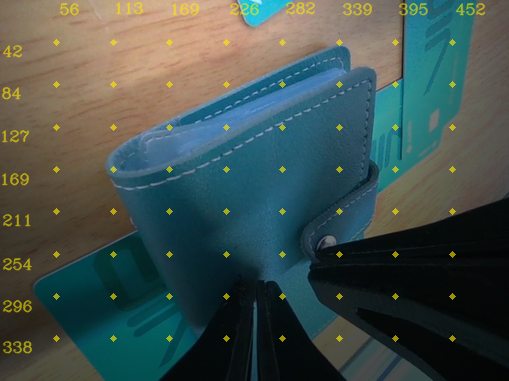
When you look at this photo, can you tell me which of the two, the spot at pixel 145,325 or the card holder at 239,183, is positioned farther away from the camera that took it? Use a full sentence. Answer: Of the spot at pixel 145,325 and the card holder at 239,183, the one sitting further away is the spot at pixel 145,325.
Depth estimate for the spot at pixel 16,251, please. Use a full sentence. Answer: Looking through the camera, the spot at pixel 16,251 is about 6.5 cm away.
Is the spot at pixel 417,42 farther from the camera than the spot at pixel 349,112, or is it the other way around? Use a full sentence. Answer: Looking at the spot at pixel 417,42 and the spot at pixel 349,112, the one further back is the spot at pixel 417,42.
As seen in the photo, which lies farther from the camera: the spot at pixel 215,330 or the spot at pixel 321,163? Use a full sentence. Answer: Of the spot at pixel 215,330 and the spot at pixel 321,163, the one farther from the camera is the spot at pixel 321,163.
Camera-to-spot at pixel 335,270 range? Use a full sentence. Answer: The distance from the camera to the spot at pixel 335,270 is 8.6 cm.
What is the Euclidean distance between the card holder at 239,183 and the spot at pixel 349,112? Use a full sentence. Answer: The vector from the card holder at 239,183 to the spot at pixel 349,112 has a length of 3.8 cm.
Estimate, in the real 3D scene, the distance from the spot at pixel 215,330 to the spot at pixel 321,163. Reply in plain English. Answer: Straight-line distance, the spot at pixel 215,330 to the spot at pixel 321,163: 5.1 cm.
